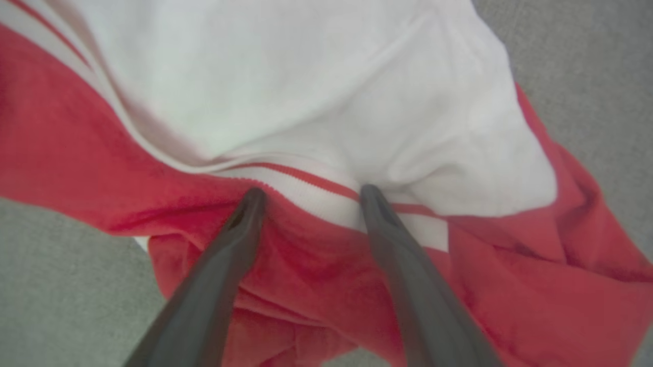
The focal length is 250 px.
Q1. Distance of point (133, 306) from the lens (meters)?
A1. 0.113 meters.

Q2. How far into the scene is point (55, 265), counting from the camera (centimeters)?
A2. 11.3 centimeters.

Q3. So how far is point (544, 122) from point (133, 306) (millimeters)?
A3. 203 millimeters.

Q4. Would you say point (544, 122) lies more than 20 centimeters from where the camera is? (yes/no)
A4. No.

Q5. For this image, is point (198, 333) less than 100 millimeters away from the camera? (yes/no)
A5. Yes.

